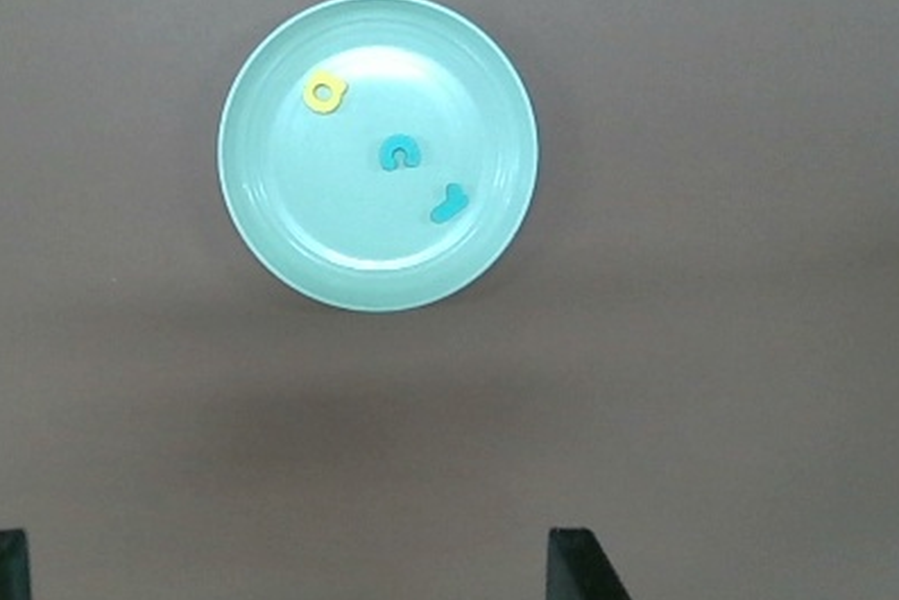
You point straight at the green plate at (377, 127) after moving 3 cm right and 8 cm up.
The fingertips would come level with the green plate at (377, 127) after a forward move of 40 cm.
